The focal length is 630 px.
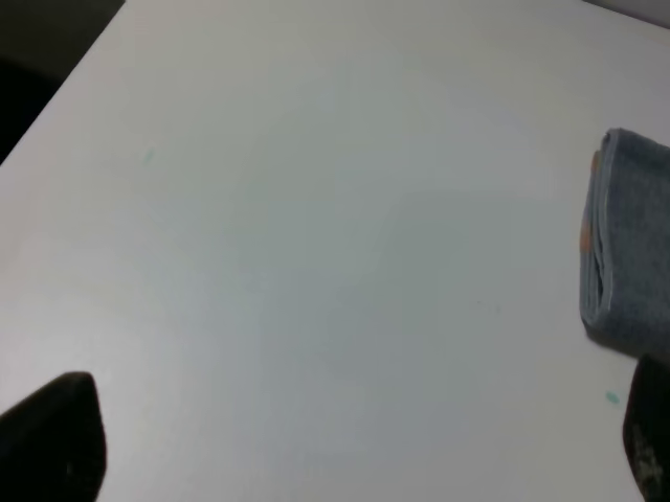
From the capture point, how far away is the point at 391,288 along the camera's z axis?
43.0cm

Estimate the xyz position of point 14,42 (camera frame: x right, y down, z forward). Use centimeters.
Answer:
(-37.5, -24.4, 73.5)

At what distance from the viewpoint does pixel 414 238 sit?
0.459 meters

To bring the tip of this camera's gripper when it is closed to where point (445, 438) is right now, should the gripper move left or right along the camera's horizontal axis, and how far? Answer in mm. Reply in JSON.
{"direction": "right", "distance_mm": 58}

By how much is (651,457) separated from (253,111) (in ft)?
1.492

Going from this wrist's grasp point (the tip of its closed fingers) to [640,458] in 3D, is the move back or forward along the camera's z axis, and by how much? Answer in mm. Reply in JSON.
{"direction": "back", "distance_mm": 31}

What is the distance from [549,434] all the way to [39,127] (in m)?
0.403

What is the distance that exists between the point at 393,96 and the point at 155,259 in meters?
0.255

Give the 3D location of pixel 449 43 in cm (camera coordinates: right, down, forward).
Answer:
(10.3, -20.0, 60.5)

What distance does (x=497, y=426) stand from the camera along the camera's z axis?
0.385 m

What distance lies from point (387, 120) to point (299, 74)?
0.086 m

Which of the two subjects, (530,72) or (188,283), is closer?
(188,283)

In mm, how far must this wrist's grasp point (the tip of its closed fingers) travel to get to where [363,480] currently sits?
247

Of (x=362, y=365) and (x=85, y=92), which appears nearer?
(x=362, y=365)

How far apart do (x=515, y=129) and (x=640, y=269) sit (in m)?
0.168

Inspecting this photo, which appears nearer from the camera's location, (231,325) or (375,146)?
(231,325)

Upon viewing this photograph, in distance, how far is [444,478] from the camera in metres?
0.361

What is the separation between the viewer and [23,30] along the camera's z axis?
74.3 centimetres

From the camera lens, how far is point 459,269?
450mm

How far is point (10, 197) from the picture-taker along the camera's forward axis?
1.377 ft

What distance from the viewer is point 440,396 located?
38.9 centimetres

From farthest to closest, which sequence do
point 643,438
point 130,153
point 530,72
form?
point 530,72
point 130,153
point 643,438

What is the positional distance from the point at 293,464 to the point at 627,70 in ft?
1.674

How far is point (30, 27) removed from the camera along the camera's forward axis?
74.6 centimetres

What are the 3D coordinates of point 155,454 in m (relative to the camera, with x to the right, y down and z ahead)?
(-0.033, 0.036, 0.114)

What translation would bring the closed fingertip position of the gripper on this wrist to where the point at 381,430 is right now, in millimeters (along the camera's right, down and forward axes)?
(20, 72, 247)

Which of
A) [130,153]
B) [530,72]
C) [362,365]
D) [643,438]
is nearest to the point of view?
[643,438]
